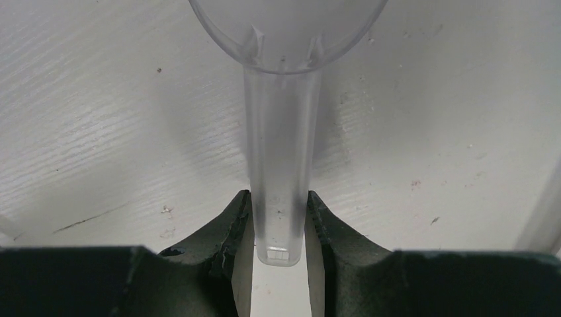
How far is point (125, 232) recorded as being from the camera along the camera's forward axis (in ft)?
0.584

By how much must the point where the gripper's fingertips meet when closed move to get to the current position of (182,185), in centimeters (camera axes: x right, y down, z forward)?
(-5.5, -0.5, 1.0)

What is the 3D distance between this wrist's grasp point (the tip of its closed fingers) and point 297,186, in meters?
0.010

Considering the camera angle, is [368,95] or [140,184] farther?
[140,184]

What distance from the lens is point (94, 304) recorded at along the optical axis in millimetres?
30

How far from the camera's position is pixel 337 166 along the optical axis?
0.508 ft

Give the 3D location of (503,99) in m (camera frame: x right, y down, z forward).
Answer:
(0.105, -0.030, 0.135)

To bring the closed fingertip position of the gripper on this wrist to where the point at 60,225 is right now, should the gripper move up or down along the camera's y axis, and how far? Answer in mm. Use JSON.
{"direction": "down", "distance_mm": 21}

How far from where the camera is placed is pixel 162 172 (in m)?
0.155

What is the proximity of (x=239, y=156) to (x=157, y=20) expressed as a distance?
7.1 centimetres

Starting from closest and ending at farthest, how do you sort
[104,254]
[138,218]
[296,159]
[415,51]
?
[104,254], [415,51], [296,159], [138,218]

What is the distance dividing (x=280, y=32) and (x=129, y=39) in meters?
0.063

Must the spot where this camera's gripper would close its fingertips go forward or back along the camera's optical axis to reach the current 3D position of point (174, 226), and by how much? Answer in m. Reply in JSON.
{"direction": "forward", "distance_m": 0.027}

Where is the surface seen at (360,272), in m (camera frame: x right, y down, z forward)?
(0.011, 0.017, 0.043)

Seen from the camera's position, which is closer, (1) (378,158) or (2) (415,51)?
(2) (415,51)

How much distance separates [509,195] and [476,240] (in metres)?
0.039

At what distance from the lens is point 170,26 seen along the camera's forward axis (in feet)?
0.382

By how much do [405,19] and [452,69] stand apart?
0.033m

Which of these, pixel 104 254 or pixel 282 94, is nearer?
pixel 104 254

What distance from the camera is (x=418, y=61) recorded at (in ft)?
0.413

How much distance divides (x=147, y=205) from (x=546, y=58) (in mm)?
212

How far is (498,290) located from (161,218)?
0.571 feet

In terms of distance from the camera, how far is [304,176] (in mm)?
154

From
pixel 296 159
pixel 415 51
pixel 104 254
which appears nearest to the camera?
pixel 104 254

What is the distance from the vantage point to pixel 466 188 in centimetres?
16.4

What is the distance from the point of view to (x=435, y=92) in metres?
0.134

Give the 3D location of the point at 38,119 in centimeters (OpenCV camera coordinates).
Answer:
(-11.9, -2.0, 13.7)
